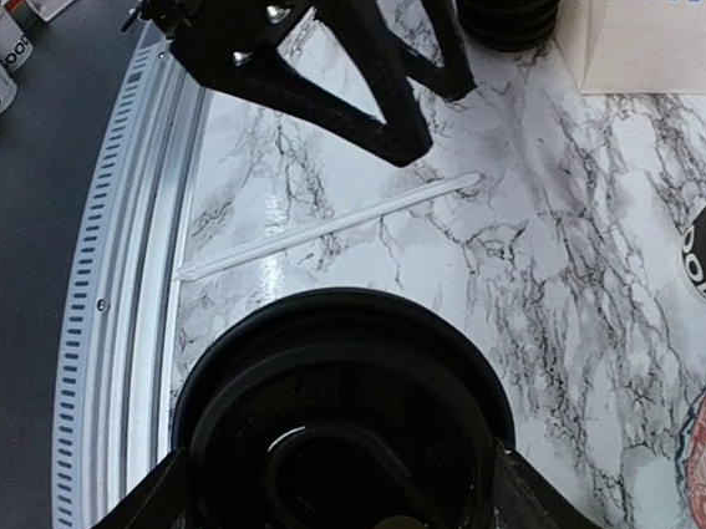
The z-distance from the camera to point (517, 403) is 24.4 centimeters.
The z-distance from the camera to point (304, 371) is 8.7 centimeters.
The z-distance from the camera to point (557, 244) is 27.1 centimeters.
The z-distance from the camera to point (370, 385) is 8.8 centimeters.
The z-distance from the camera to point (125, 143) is 36.8 centimeters.
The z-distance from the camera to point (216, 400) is 8.6 centimeters.
